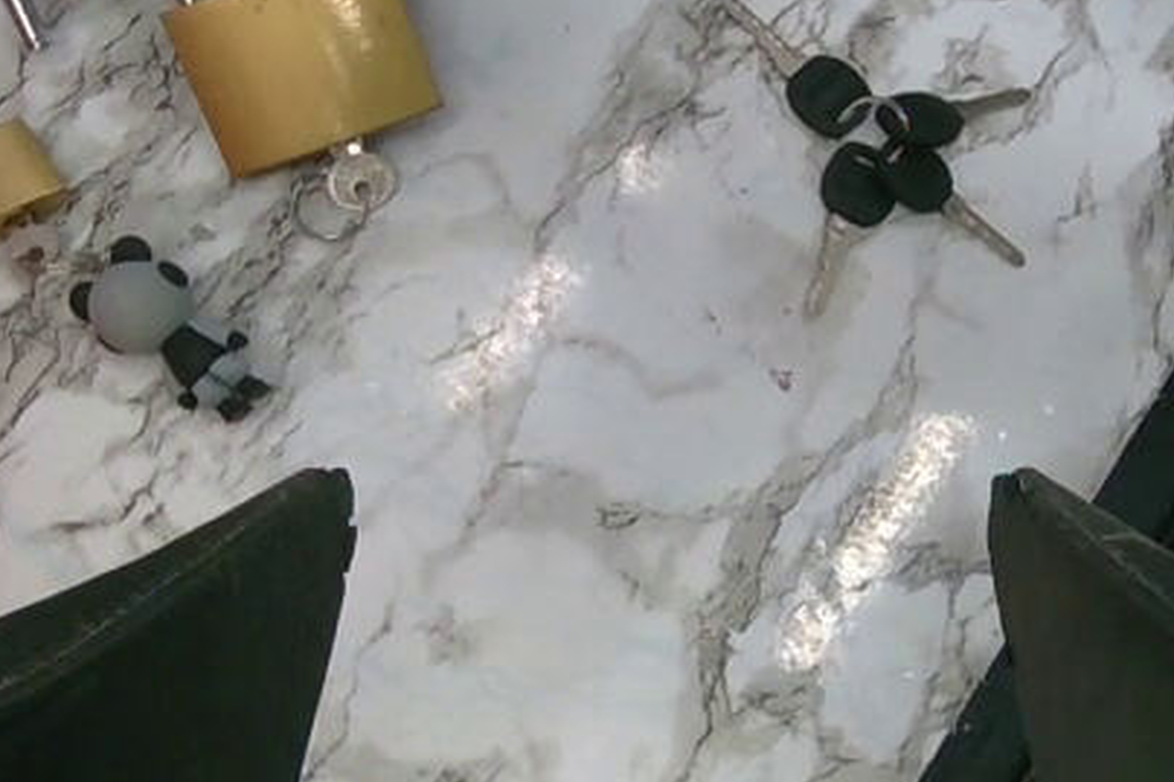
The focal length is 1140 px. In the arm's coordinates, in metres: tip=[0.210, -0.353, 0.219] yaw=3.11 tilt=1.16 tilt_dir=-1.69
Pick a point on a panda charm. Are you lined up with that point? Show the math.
Panda charm: pixel (138, 309)
Going straight down, the gripper lands at: (556, 595)
Error right in the picture ≈ -0.118 m
Error up in the picture ≈ 0.073 m
Picture right, in the arm's axes = (cos(yaw), sin(yaw)) = (cos(3.11), sin(3.11)) = (-1.000, 0.032)
Picture up, in the arm's axes = (-sin(yaw), cos(yaw)) = (-0.032, -1.000)
Move = error right × picture right + error up × picture up = -0.118 × (-1.000, 0.032) + 0.073 × (-0.032, -1.000) = (0.116, -0.077) m
New position = tip + move = (0.210, -0.353) + (0.116, -0.077) = (0.326, -0.430) m
Length of the move = √(0.116² + (-0.077)²) = 0.139 m
Lined up (within 0.02 m)? 0.139 ≥ 0.02, so no
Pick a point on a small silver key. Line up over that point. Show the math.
Small silver key: pixel (855, 193)
Going straight down, the gripper lands at: (556, 595)
Error right in the picture ≈ 0.095 m
Error up in the picture ≈ 0.133 m
Picture right, in the arm's axes = (cos(yaw), sin(yaw)) = (cos(3.11), sin(3.11)) = (-1.000, 0.032)
Picture up, in the arm's axes = (-sin(yaw), cos(yaw)) = (-0.032, -1.000)
Move = error right × picture right + error up × picture up = 0.095 × (-1.000, 0.032) + 0.133 × (-0.032, -1.000) = (-0.099, -0.130) m
New position = tip + move = (0.210, -0.353) + (-0.099, -0.130) = (0.111, -0.483) m
Length of the move = √((-0.099)² + (-0.130)²) = 0.163 m
Lined up before the move (within 0.02 m)? 0.163 ≥ 0.02, so no
